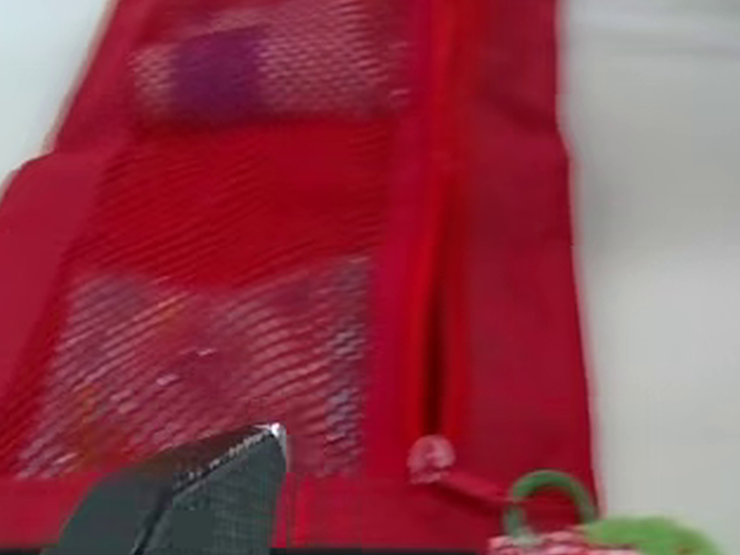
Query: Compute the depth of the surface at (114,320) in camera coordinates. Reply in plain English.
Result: Close to 25.0 centimetres.
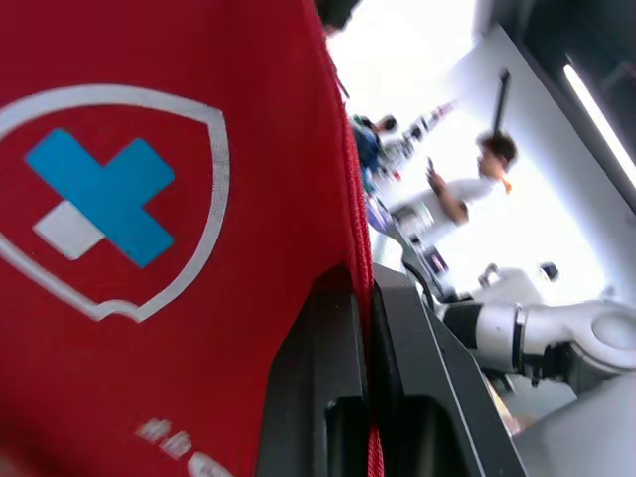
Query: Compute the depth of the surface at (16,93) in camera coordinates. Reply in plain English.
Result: Close to 11.1 centimetres.
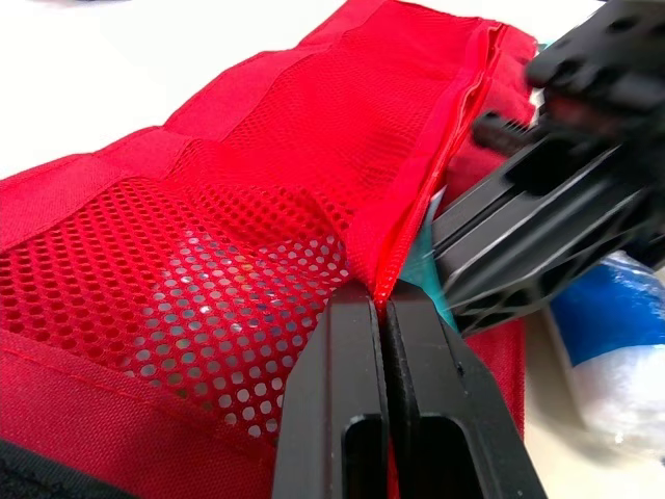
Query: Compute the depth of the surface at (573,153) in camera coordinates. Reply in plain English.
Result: Close to 9.9 centimetres.
